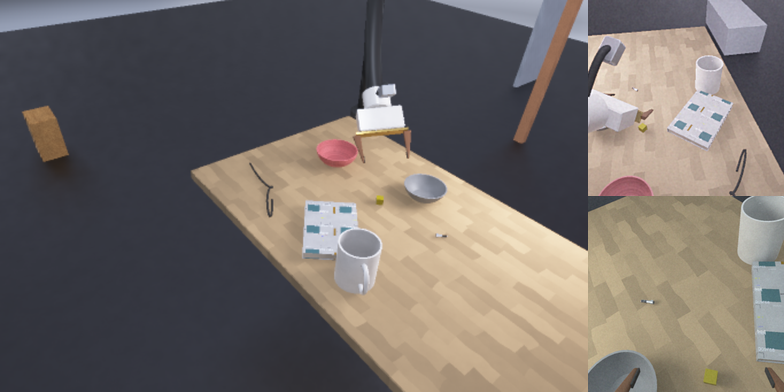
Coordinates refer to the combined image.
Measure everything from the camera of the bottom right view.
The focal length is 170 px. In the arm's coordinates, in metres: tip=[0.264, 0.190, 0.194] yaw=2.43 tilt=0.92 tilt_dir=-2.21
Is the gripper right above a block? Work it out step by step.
Block: at (710, 377)
Going straight down, the gripper lands at: (711, 385)
Gap right in the picture: about 0.001 m
Gap up in the picture: about 0.008 m
Picture right, in the arm's axes = (cos(yaw), sin(yaw)) = (cos(2.43), sin(2.43)) = (-0.757, 0.653)
Picture up, in the arm's axes = (-sin(yaw), cos(yaw)) = (-0.653, -0.757)
Move = gap right * picture right + gap up * picture up = 0.001 * (-0.757, 0.653) + 0.008 * (-0.653, -0.757) = (-0.006, -0.005) m
Goal = tip + move = (0.264, 0.190) + (-0.006, -0.005) = (0.258, 0.185) m
Distance to move = sqrt((-0.006)^2 + (-0.005)^2) = 0.008 m
Lined up (within 0.02 m)? 0.008 < 0.02, so yes
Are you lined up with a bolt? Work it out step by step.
Bolt: at (648, 301)
Going straight down, the gripper lands at: (711, 385)
Gap right in the picture: about -0.115 m
Gap up in the picture: about 0.144 m
Picture right, in the arm's axes = (cos(yaw), sin(yaw)) = (cos(2.43), sin(2.43)) = (-0.757, 0.653)
Picture up, in the arm's axes = (-sin(yaw), cos(yaw)) = (-0.653, -0.757)
Move = gap right * picture right + gap up * picture up = -0.115 * (-0.757, 0.653) + 0.144 * (-0.653, -0.757) = (-0.007, -0.184) m
Goal = tip + move = (0.264, 0.190) + (-0.007, -0.184) = (0.257, 0.006) m
Distance to move = sqrt((-0.007)^2 + (-0.184)^2) = 0.184 m
Lined up (within 0.02 m)? 0.184 >= 0.02, so no
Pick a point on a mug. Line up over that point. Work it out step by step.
Mug: at (762, 233)
Going straight down, the gripper lands at: (711, 385)
Gap right in the picture: about 0.100 m
Gap up in the picture: about 0.221 m
Picture right, in the arm's axes = (cos(yaw), sin(yaw)) = (cos(2.43), sin(2.43)) = (-0.757, 0.653)
Picture up, in the arm's axes = (-sin(yaw), cos(yaw)) = (-0.653, -0.757)
Move = gap right * picture right + gap up * picture up = 0.100 * (-0.757, 0.653) + 0.221 * (-0.653, -0.757) = (-0.220, -0.102) m
Goal = tip + move = (0.264, 0.190) + (-0.220, -0.102) = (0.044, 0.088) m
Distance to move = sqrt((-0.220)^2 + (-0.102)^2) = 0.242 m
Lined up to begin with (within 0.02 m)? 0.242 >= 0.02, so no
